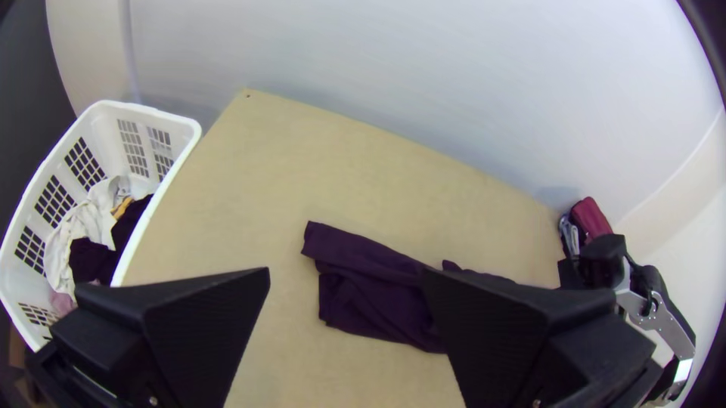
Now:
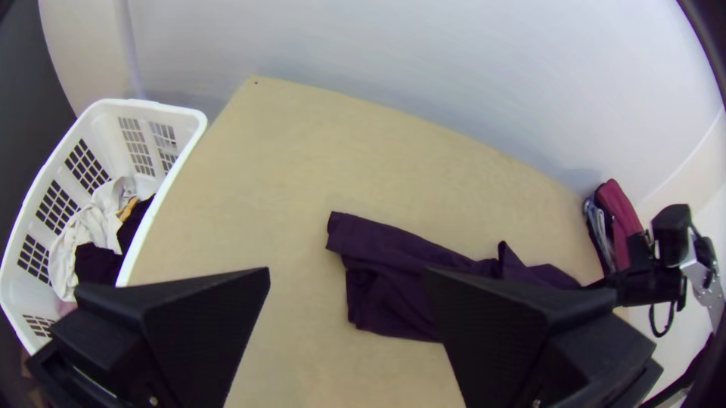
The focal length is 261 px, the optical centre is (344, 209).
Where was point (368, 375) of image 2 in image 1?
[336, 368]
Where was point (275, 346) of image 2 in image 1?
[254, 337]
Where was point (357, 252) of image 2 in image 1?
[329, 258]
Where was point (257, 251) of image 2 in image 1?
[241, 254]
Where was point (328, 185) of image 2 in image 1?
[307, 197]
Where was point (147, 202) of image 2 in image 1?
[142, 202]
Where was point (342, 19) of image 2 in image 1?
[331, 40]
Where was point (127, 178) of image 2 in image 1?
[122, 178]
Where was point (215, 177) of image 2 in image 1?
[206, 184]
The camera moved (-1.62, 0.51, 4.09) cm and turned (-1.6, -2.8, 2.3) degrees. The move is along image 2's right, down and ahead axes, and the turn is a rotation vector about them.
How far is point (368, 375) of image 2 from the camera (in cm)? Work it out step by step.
In image 1: (336, 368)
Lens distortion: too large to triangulate
Estimated depth ≈ 25.8 cm
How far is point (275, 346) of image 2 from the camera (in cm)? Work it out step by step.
In image 1: (254, 337)
Lens distortion: too large to triangulate
Estimated depth ≈ 25.6 cm
